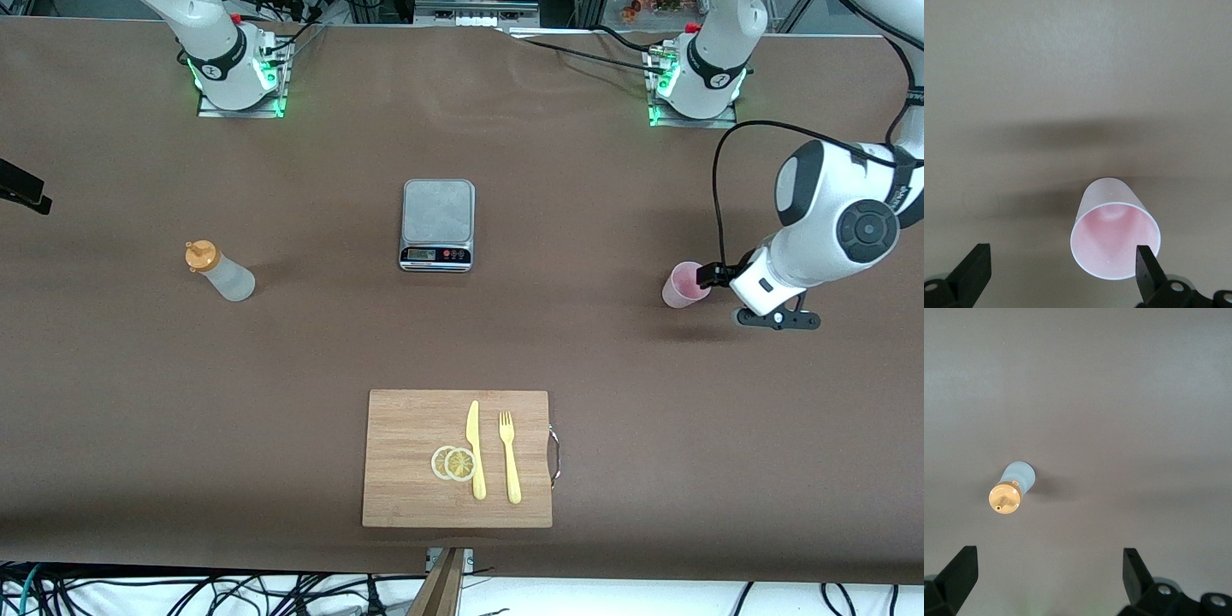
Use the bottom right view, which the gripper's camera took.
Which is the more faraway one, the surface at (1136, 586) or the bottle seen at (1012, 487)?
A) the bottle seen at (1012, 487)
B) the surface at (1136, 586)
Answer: A) the bottle seen at (1012, 487)
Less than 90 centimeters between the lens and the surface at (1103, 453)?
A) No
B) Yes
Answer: B) Yes
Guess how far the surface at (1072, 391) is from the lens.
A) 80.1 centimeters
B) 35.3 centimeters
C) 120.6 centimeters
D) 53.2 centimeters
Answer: D) 53.2 centimeters
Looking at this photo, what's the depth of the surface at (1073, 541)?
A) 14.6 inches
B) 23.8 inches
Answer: B) 23.8 inches
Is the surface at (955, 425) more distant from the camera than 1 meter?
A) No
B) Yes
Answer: A) No
